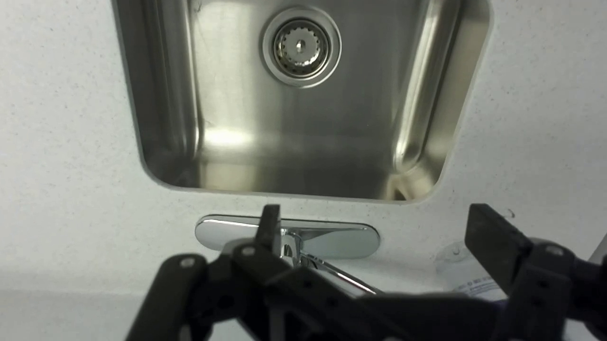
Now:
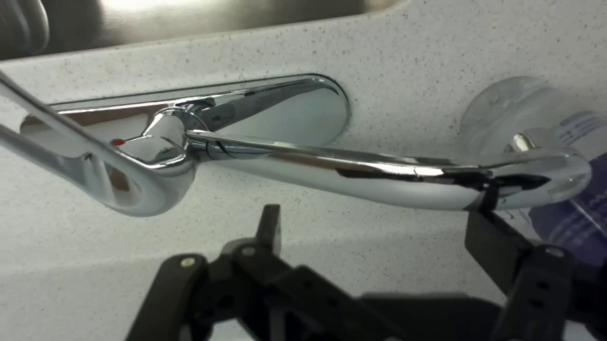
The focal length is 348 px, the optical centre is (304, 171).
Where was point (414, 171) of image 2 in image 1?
hidden
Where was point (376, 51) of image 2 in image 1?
[399, 219]
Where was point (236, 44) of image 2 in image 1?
[329, 205]
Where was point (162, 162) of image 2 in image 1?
hidden
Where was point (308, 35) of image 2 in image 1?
[367, 207]
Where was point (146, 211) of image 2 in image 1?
hidden
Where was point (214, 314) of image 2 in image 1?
on the gripper
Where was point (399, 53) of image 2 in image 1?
[411, 222]
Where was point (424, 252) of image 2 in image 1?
hidden
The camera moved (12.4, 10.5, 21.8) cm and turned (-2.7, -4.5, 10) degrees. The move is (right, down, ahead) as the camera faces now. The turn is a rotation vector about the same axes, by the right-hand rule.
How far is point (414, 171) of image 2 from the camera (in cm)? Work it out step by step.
Match in image 1: hidden, so can't triangulate
Estimated depth: about 15.1 cm
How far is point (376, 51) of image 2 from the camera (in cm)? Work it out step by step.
Match in image 1: (399, 219)
Lens distortion: small
Without the rotation = (399, 219) rotated by (2.7, 4.5, -10) degrees = (434, 184)
Shift in y = 184 - 51 = 133 px
Pixels from centre = 184 - 171 = 13 px
Depth = (focal length * move down - pixels from centre * move ahead) / shift = (348 * 10.5 - 13 * 21.8) / 133 = (3654 - 283.4) / 133 = 3370.6 / 133 = 25.3 cm
